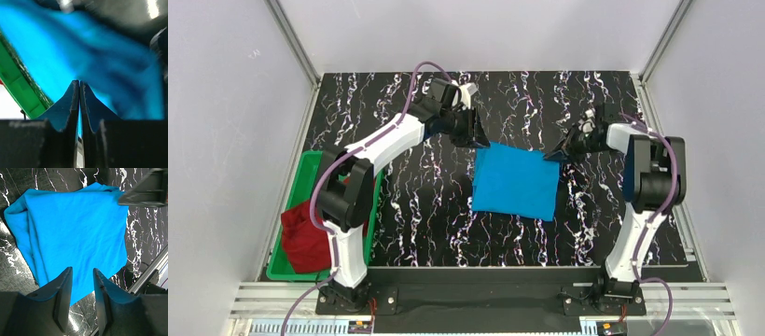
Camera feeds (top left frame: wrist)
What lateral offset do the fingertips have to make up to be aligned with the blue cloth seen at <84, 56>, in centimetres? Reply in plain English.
For the blue cloth seen at <84, 56>: 0.4 cm to the right.
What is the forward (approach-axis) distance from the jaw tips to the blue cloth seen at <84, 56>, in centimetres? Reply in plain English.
2.0 cm more.
